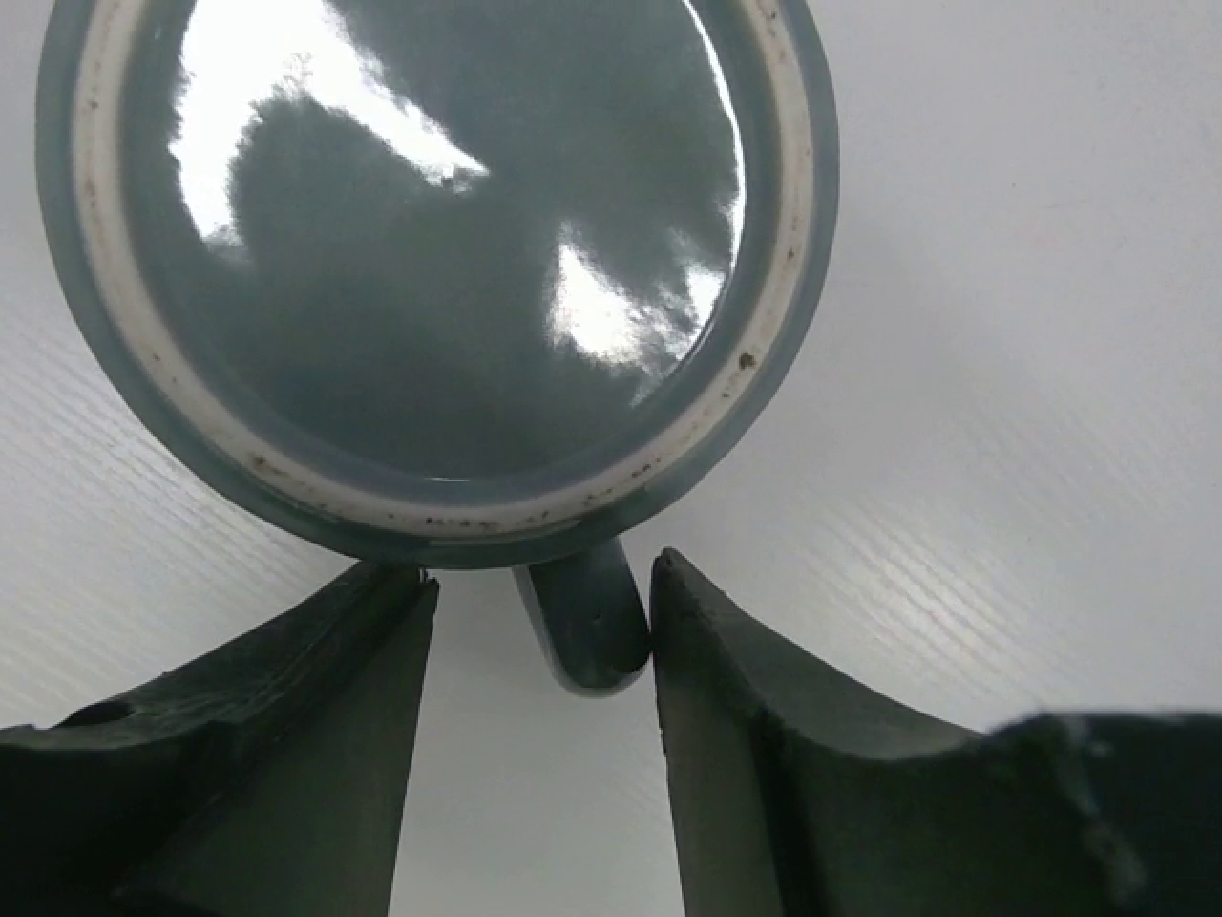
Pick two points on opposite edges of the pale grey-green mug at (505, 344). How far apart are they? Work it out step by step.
Physical size: about 9.3 cm
Opposite edges: (90, 344), (799, 344)
Size in the image = 799 - 90 = 709 px
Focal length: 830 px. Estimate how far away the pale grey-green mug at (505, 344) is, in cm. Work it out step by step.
Depth = focal length * physical size / size in the image = 830 * 9.3 / 709 = 10.9 cm
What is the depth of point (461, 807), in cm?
21.4
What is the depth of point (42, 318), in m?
0.18
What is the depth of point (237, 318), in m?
0.10
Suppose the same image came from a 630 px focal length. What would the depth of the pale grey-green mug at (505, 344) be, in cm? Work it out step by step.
Depth = focal length * physical size / size in the image = 630 * 9.3 / 709 = 8.3 cm
